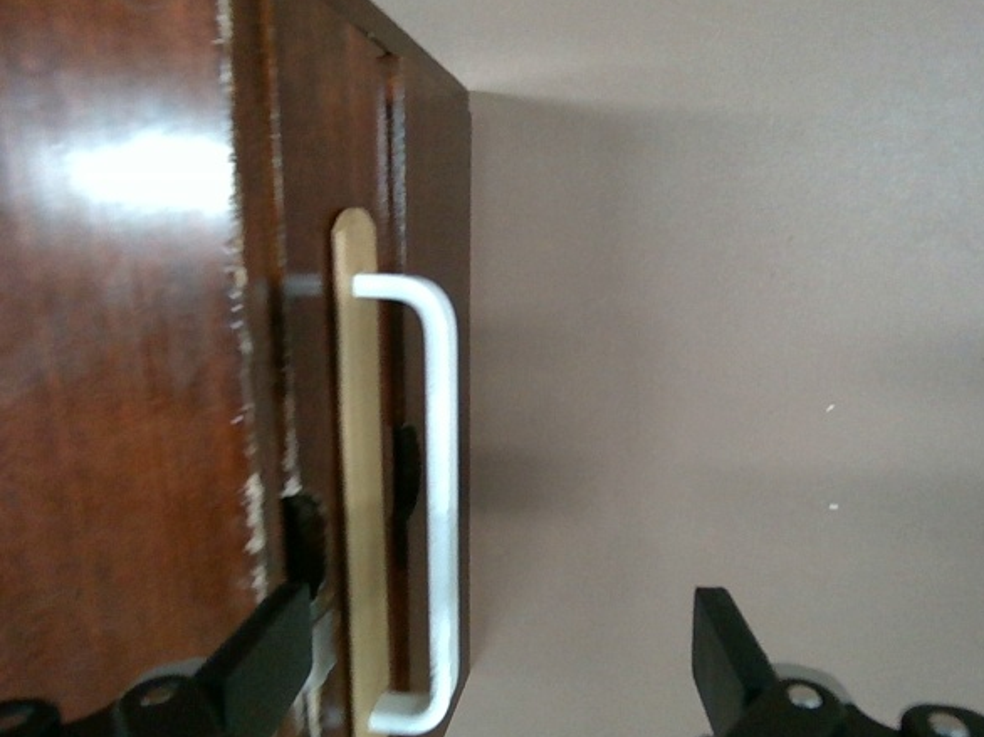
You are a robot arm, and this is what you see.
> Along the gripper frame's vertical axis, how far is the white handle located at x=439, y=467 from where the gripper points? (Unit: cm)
up: 2.7
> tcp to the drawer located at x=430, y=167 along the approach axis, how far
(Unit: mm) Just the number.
124
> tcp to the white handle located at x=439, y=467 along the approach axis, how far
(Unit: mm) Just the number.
54
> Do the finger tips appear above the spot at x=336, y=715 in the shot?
yes
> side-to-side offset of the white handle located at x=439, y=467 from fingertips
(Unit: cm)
left: 2.4
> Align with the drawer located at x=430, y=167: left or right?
left
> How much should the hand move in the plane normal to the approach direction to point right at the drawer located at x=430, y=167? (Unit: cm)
left: 3.7, then up: 14.0
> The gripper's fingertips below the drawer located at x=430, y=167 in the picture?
yes
